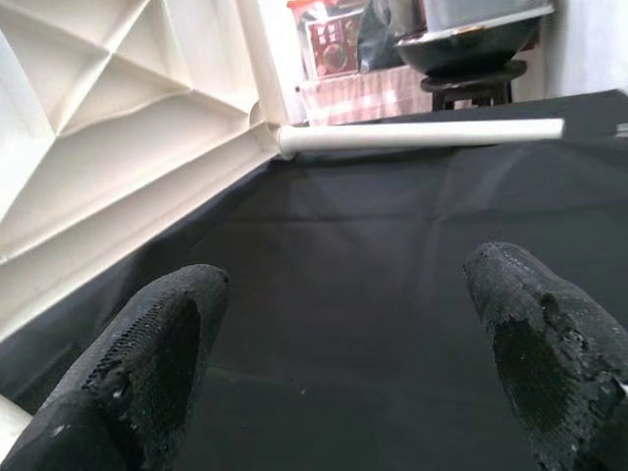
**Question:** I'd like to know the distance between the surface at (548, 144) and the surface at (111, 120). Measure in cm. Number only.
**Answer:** 46.4

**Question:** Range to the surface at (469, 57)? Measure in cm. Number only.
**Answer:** 100.3

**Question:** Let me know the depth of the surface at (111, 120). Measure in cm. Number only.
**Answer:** 37.7

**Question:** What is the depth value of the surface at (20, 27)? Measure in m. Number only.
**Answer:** 0.307

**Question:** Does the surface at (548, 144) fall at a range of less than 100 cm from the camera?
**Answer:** yes

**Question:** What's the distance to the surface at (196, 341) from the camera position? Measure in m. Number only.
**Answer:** 0.079

